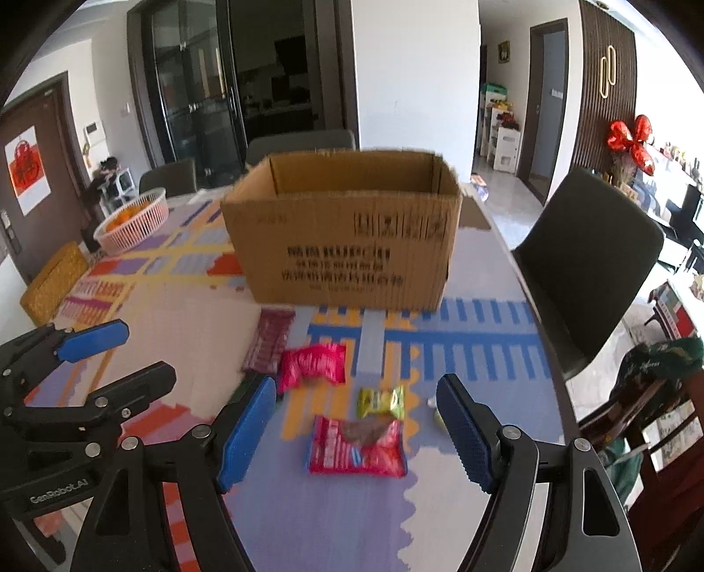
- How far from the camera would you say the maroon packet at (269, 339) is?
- 29.4 centimetres.
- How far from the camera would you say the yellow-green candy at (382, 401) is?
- 23.1 centimetres.
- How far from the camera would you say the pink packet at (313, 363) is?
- 24.4 centimetres.
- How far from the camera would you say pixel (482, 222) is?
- 47.2 centimetres.
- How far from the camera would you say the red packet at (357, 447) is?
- 20.0 centimetres.
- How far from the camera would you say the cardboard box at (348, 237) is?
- 24.9 centimetres.
